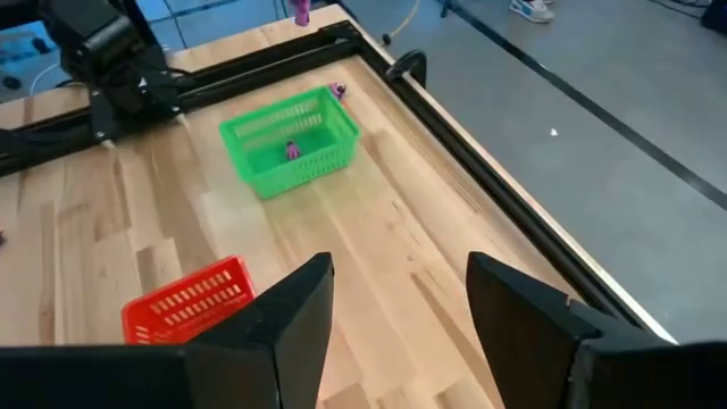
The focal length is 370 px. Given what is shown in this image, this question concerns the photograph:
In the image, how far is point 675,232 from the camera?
137.7 centimetres

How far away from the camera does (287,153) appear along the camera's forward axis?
0.502 meters

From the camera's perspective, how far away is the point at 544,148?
64.87 inches

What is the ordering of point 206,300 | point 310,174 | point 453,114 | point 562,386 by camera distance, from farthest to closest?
point 453,114 → point 310,174 → point 206,300 → point 562,386

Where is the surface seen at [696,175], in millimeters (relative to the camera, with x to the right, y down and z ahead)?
(1366, -119, 1522)

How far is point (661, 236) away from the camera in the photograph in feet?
4.485

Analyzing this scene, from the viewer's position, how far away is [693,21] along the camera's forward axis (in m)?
2.201

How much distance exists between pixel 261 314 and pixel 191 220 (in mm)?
433

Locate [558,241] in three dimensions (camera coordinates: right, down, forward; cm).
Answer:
(20.4, 4.1, 39.8)

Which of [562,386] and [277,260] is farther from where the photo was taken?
[277,260]

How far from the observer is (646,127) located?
5.558 feet

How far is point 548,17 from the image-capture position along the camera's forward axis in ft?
7.455

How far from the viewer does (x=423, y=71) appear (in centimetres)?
60.4

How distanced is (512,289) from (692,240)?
5.679 feet

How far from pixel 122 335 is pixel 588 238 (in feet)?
4.834

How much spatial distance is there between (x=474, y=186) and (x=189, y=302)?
34.7 centimetres

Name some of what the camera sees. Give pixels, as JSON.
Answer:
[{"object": "small purple trinket", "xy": [292, 149]}]

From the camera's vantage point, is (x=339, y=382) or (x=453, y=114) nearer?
(x=339, y=382)
